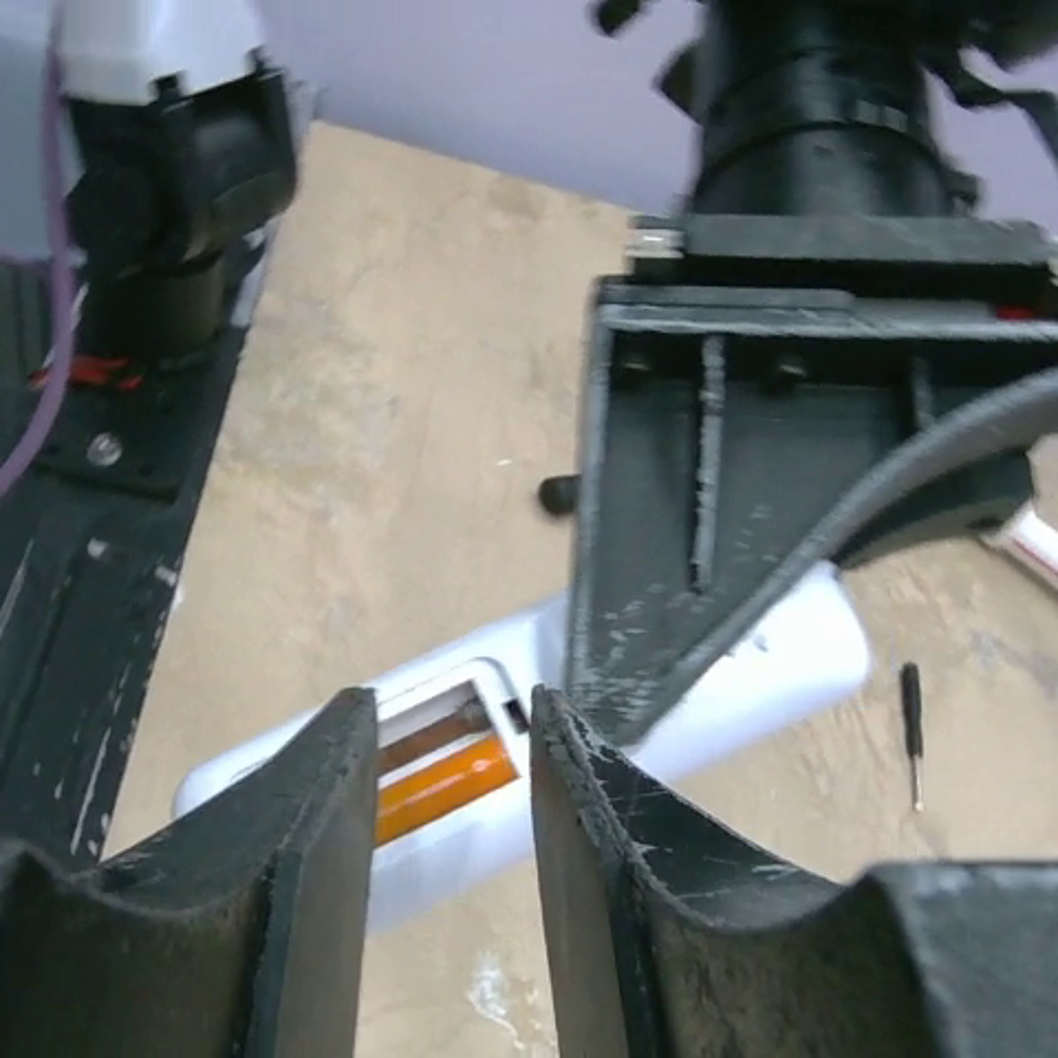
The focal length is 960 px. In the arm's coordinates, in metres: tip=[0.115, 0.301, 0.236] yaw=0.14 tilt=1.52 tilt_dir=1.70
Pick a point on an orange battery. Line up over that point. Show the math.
Orange battery: pixel (472, 772)
Spot straight below the gripper: (277, 1043)
Offset right in the image ≈ 0.012 m
Offset up in the image ≈ 0.007 m
Image right, in the arm's axes = (cos(yaw), sin(yaw)) = (cos(0.14), sin(0.14)) = (0.990, 0.140)
Image up, in the arm's axes = (-sin(yaw), cos(yaw)) = (-0.140, 0.990)
Move = offset right * image right + offset up * image up = 0.012 * (0.990, 0.140) + 0.007 * (-0.140, 0.990) = (0.011, 0.009) m
Target = tip + move = (0.115, 0.301) + (0.011, 0.009) = (0.126, 0.310) m
Distance to move = sqrt(0.011^2 + 0.009^2) = 0.014 m
Lined up before the move (within 0.02 m)? 0.014 < 0.02, so yes
